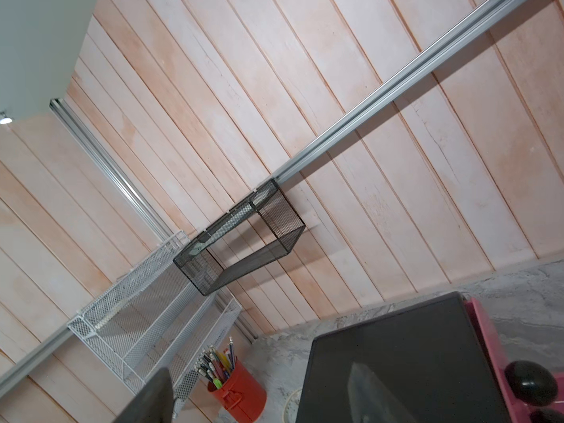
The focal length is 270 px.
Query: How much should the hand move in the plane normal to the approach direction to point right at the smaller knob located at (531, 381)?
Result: right: 21.1 centimetres and down: 10.5 centimetres
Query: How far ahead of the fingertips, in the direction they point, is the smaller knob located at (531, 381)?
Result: 7.7 centimetres
